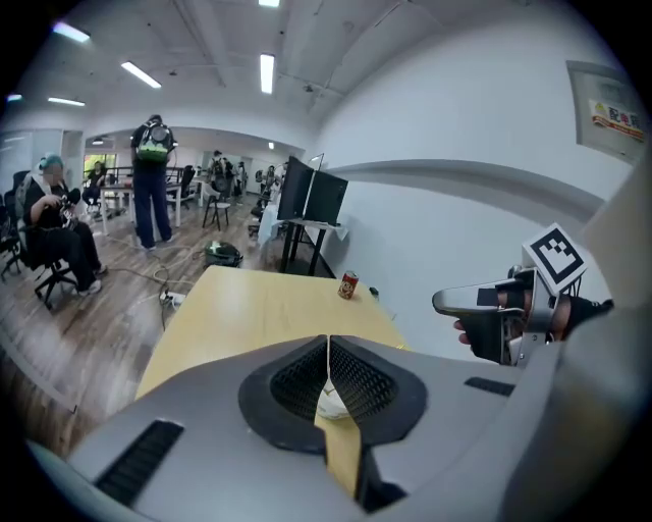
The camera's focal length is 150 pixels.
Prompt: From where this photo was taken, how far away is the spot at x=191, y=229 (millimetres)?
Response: 2164 mm.

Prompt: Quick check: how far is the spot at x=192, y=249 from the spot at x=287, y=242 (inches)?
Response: 53.8 in.

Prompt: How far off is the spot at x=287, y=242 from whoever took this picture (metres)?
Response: 1.782 m.

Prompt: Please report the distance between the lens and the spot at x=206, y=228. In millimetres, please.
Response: 2384 mm.

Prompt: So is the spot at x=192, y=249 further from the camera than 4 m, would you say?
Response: No.

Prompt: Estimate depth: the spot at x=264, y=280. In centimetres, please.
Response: 49.8 cm.

